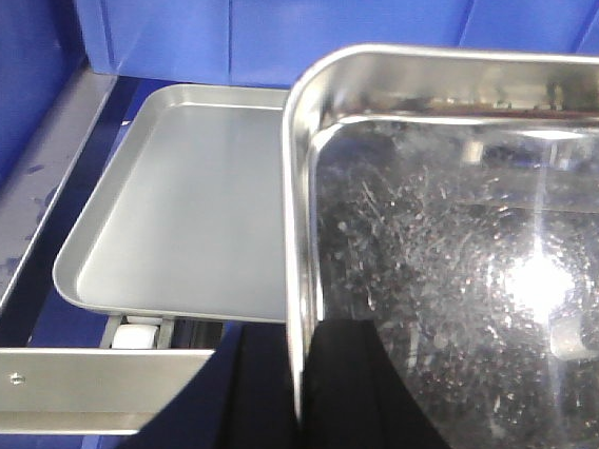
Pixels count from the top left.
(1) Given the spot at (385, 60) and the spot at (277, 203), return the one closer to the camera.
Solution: The spot at (385, 60)
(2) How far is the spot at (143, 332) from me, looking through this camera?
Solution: 31.7 centimeters
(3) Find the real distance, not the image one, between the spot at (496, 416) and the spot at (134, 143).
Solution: 35.5 centimeters
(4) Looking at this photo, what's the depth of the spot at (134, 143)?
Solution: 43.3 centimeters
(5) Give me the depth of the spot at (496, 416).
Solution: 16.9 centimeters
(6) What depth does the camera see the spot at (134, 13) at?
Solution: 44.0 centimeters
